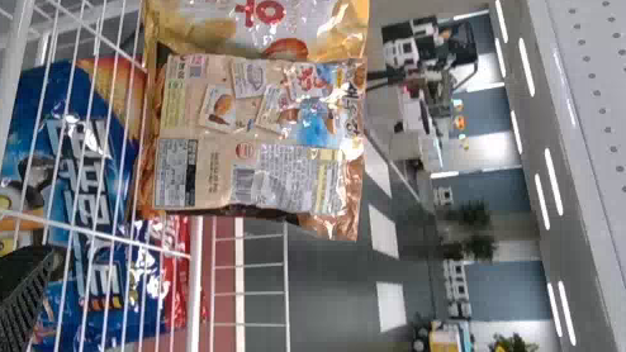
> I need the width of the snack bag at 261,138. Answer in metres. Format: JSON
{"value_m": 0.187}
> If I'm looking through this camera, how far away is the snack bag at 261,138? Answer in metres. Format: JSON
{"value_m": 0.435}
